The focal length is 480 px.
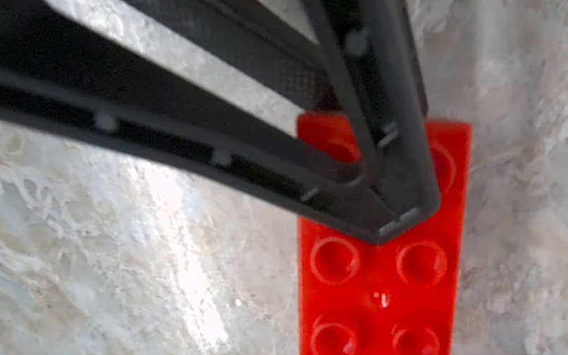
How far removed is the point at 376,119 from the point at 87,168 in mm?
98

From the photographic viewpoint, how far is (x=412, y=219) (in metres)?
0.079

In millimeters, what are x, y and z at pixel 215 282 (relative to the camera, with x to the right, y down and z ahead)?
(-18, 28, 142)

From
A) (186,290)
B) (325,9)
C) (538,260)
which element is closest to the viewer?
(325,9)

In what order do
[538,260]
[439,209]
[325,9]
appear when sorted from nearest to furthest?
[325,9]
[439,209]
[538,260]

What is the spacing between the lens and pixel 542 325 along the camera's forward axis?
0.393ft

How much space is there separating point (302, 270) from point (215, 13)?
47mm

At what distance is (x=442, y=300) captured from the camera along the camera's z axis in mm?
86

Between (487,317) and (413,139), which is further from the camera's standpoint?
(487,317)

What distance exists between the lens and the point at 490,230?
0.393ft

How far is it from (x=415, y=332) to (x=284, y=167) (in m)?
0.040

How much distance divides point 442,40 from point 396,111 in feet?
0.192

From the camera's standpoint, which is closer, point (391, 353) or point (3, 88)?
point (3, 88)

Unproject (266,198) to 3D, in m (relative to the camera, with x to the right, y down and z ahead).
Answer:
(-0.002, 0.004, 0.080)

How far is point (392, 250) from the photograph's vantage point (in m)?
0.087

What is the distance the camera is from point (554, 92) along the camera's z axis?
11.1 centimetres

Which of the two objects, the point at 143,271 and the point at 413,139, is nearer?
the point at 413,139

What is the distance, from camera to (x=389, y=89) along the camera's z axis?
0.215ft

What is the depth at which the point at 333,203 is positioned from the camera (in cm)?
8.1

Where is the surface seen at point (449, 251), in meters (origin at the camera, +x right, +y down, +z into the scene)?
(0.031, 0.013, 0.085)

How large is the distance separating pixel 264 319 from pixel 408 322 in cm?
6.2

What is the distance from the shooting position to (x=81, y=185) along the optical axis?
146 mm
